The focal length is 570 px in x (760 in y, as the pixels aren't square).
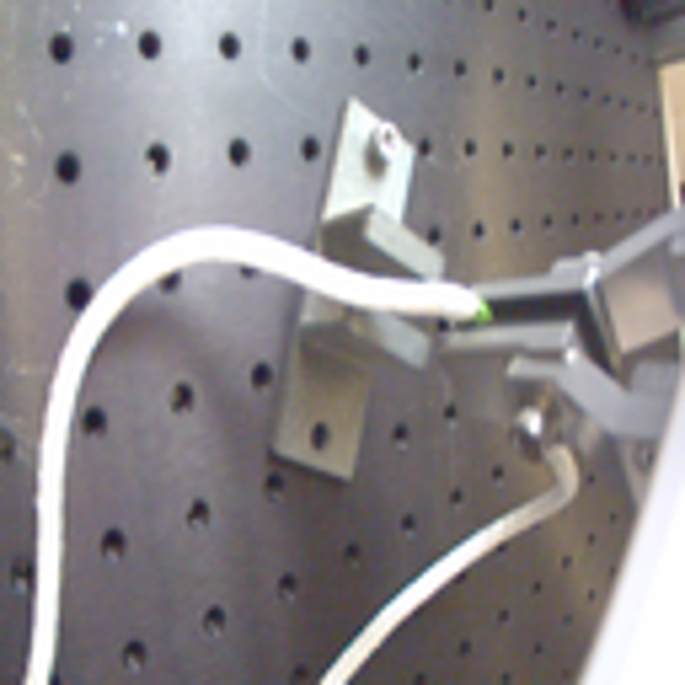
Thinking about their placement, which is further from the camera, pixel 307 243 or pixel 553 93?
pixel 553 93

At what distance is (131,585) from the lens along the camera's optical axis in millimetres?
139

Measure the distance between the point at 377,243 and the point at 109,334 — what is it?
7.4 cm

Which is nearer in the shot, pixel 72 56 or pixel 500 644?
pixel 72 56

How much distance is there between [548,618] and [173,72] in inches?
9.37

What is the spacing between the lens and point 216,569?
154 millimetres

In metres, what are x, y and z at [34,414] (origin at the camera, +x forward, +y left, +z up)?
(0.125, 0.078, -0.013)

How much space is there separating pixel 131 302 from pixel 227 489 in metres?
0.048

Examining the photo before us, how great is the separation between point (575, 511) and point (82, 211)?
0.239m

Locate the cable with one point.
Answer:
(275, 254)

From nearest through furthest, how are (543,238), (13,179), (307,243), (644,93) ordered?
1. (13,179)
2. (307,243)
3. (543,238)
4. (644,93)

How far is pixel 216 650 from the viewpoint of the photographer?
153mm

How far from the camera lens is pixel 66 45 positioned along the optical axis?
0.467ft

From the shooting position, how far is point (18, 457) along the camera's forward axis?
4.82 inches

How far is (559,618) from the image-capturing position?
25.5 cm

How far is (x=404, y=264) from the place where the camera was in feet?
0.521

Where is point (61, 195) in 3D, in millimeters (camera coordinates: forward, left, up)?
(129, 73, 29)

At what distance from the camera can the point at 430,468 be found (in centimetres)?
20.2
